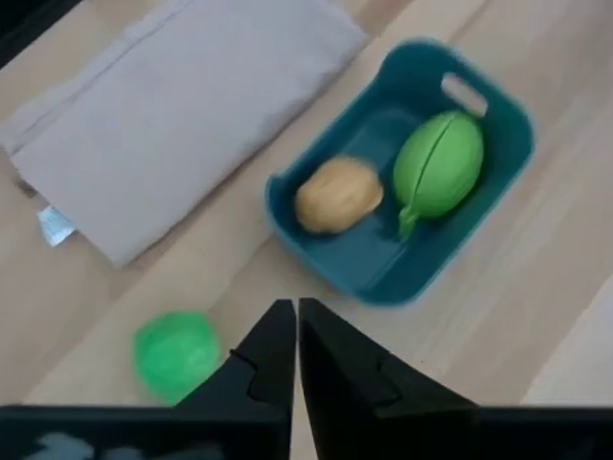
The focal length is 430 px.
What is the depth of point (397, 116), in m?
0.299
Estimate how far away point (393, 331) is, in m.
0.274
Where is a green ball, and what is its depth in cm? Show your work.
Position in the image: (175, 346)
Endpoints: (140, 380), (210, 324)
Size in the image = sqrt((210 - 140)^2 + (380 - 324)^2) = 90 px
Real size ≈ 4.7 cm
Distance = focal length * real size / size in the image = 430 * 4.7 / 90 = 22.5 cm
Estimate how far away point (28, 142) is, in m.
0.270
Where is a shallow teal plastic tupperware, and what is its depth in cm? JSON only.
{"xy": [381, 268], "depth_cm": 27.8}
